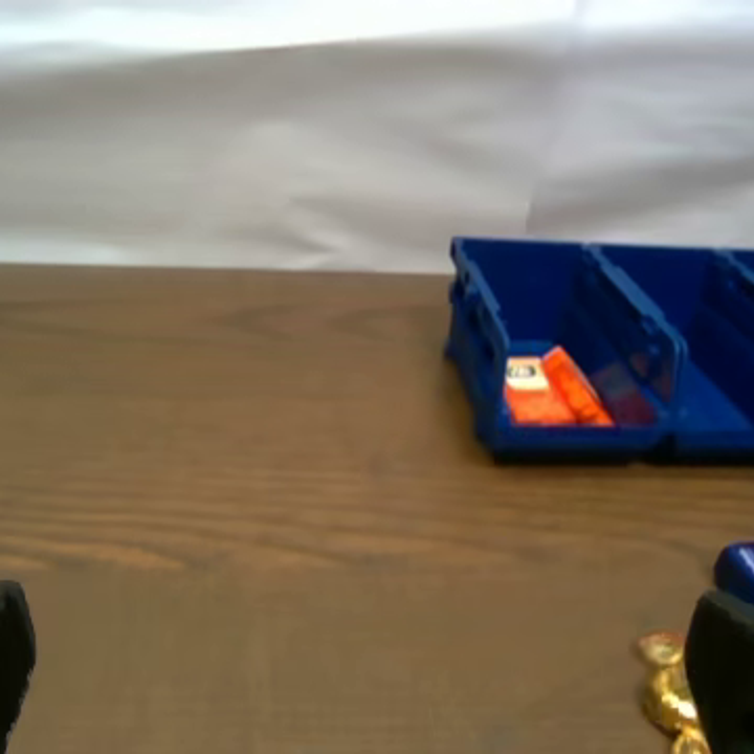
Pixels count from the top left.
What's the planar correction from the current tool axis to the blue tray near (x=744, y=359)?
It's 24.2 cm right and 11.5 cm down.
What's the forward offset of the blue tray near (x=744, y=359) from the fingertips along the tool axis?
That'd be 35.2 cm.
